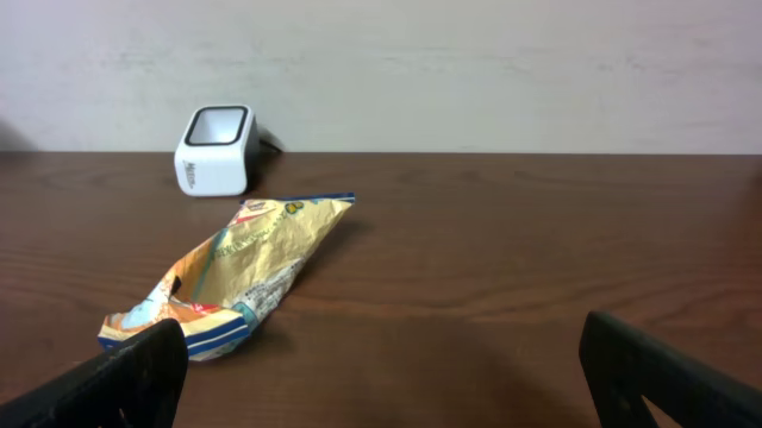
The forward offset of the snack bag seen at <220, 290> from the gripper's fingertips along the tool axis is 18.7 cm.
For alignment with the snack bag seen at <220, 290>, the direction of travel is left.
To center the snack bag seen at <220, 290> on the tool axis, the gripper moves 12.9 cm left and 11.7 cm down.
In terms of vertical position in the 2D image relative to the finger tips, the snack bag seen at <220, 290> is further up.
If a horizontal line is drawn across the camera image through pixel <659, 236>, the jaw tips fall below it.
